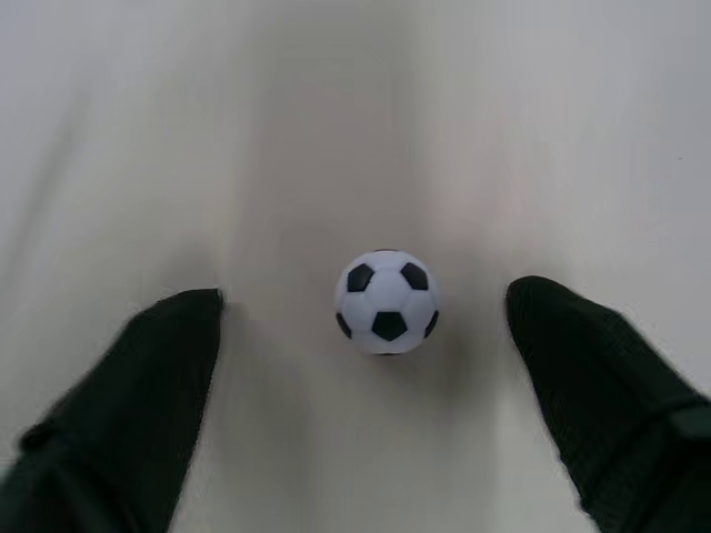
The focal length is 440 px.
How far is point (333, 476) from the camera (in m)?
0.089
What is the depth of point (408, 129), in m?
0.122
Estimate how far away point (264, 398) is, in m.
0.096
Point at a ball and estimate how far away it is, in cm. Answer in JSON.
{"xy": [386, 289], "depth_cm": 8.3}
